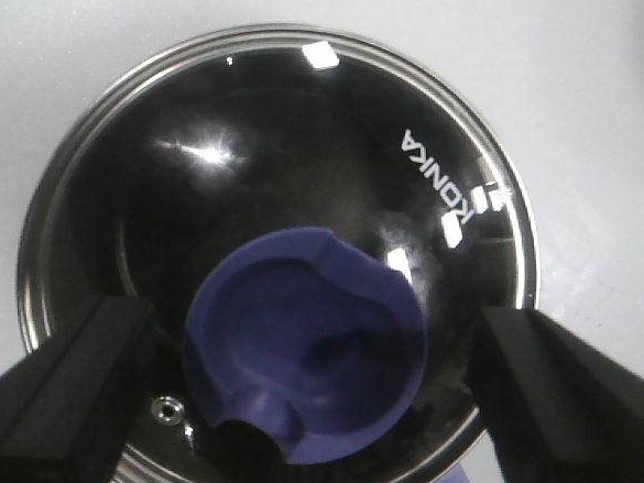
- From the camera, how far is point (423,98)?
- 173 mm
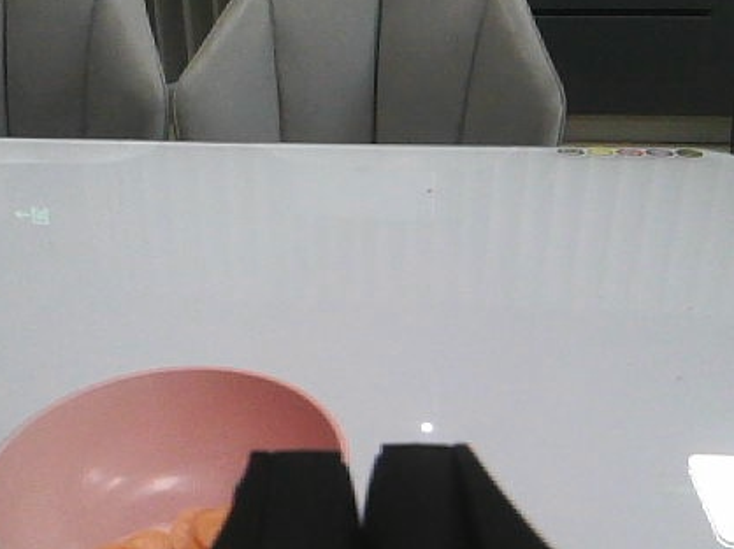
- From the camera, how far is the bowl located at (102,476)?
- 361 mm
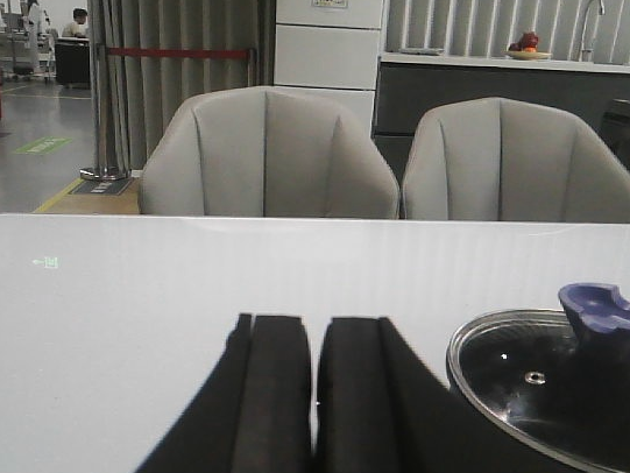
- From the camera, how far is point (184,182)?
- 1079 mm
